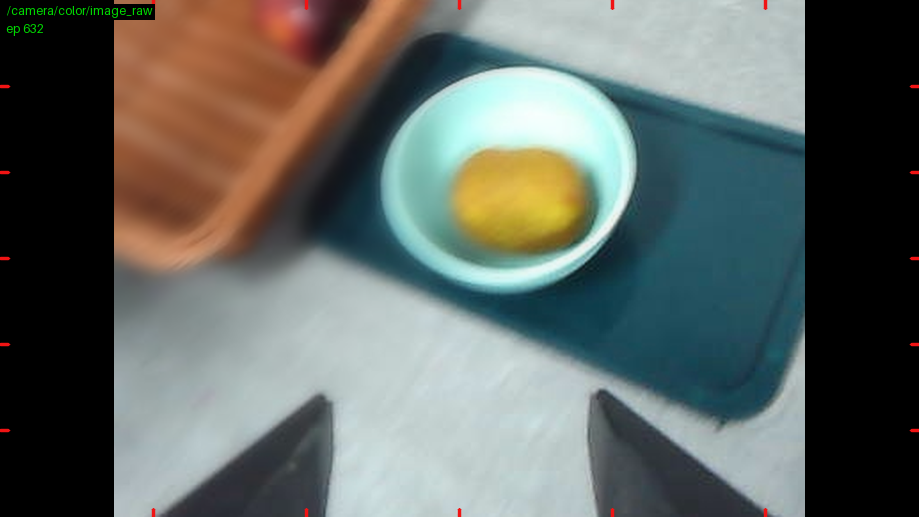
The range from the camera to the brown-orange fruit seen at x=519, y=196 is 16 inches.
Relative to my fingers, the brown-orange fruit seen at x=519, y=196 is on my right.
